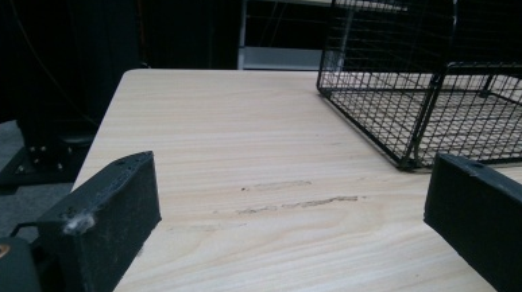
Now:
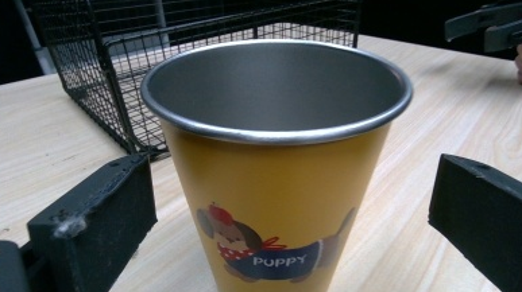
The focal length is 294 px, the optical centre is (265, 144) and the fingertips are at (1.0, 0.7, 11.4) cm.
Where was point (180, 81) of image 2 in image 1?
out of view
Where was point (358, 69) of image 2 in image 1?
out of view
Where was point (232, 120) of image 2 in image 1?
out of view
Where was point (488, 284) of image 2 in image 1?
out of view
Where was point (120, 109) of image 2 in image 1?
[421, 120]
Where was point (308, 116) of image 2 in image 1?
out of view
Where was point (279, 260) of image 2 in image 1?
out of view
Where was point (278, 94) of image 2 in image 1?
out of view
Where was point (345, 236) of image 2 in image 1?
out of view
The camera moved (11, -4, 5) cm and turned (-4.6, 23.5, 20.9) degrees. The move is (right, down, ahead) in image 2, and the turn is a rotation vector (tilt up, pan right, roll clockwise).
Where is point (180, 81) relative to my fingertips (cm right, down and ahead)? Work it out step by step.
Match in image 1: out of view, so can't triangulate
Depth by eye ≈ 11.3 cm
Right of the camera = (x - centre x) * depth / focal length = (180 - 265) * 11.3 / 294 = -3.3 cm
Down from the camera = (y - centre y) * depth / focal length = (81 - 144) * 11.3 / 294 = -2.4 cm
From the fingertips = (right, down, depth) - fingertips = (-3.3, -2.4, 11.3) - (1.0, 0.7, 11.4) = (-4.3, -3.1, -0.1) cm
Between the fingers? no
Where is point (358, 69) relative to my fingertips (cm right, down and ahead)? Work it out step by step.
Match in image 1: out of view, so can't triangulate
Depth by eye ≈ 11.7 cm
Right of the camera = (x - centre x) * depth / focal length = (358 - 265) * 11.7 / 294 = 3.7 cm
Down from the camera = (y - centre y) * depth / focal length = (69 - 144) * 11.7 / 294 = -3.0 cm
From the fingertips = (right, down, depth) - fingertips = (3.7, -3.0, 11.7) - (1.0, 0.7, 11.4) = (2.7, -3.7, 0.3) cm
Between the fingers? no
